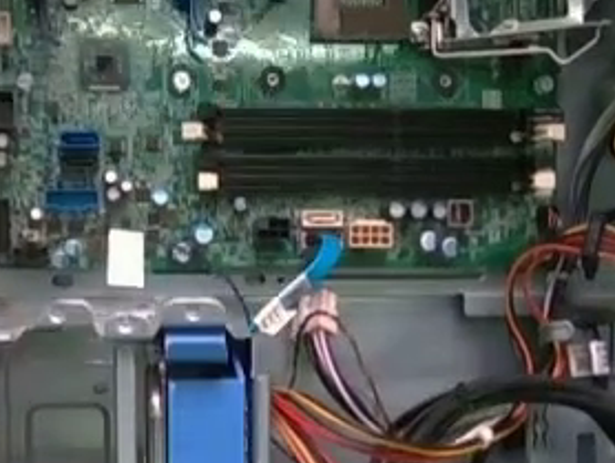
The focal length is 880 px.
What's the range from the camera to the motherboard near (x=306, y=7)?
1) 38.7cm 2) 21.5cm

1)

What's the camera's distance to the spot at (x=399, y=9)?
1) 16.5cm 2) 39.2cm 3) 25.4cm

2)

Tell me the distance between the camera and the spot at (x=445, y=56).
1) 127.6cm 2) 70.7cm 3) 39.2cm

3)

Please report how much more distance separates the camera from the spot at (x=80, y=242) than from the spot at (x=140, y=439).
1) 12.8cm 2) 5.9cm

1)

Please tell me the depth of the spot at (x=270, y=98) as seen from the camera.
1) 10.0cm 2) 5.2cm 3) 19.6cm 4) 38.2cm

4)

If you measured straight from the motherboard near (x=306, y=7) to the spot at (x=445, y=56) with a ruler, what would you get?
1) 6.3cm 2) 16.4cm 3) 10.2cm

1)

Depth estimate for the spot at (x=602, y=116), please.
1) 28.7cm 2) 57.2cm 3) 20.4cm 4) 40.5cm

4)

